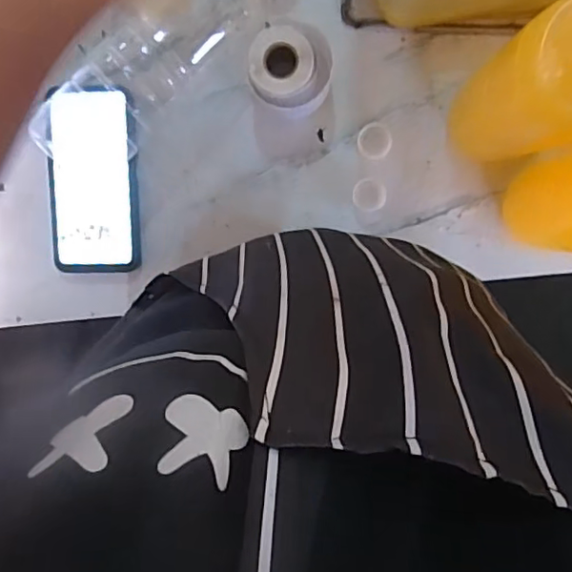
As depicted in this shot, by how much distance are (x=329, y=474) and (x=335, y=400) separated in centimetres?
2.7

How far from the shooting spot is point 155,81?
503mm

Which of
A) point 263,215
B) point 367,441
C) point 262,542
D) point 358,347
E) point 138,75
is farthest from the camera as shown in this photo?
point 263,215

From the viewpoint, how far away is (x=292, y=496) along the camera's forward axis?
169mm

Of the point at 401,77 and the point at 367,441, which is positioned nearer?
the point at 367,441

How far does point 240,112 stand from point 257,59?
63 millimetres

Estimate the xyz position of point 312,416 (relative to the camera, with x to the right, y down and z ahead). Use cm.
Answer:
(0.9, 4.2, 19.1)

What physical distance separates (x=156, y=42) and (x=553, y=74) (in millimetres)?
316

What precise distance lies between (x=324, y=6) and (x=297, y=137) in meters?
0.12

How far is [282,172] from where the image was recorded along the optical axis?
0.54 m

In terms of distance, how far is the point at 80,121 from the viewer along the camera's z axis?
52.7 centimetres

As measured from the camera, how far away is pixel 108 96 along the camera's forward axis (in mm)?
524

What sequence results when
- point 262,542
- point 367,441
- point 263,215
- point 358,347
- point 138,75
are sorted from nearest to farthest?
point 262,542 → point 367,441 → point 358,347 → point 138,75 → point 263,215

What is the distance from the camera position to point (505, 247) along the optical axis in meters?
0.53

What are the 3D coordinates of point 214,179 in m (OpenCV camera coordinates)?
(-0.066, -0.098, 0.544)

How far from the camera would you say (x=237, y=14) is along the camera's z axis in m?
0.50

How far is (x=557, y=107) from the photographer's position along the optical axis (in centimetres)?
33.7

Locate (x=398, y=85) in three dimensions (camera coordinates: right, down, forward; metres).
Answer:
(0.101, -0.181, 0.529)

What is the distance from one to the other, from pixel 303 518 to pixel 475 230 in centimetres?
42.1

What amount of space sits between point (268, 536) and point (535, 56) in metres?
0.30

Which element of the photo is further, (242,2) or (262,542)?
(242,2)

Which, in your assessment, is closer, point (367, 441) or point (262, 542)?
point (262, 542)

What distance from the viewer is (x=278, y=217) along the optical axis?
55.0cm
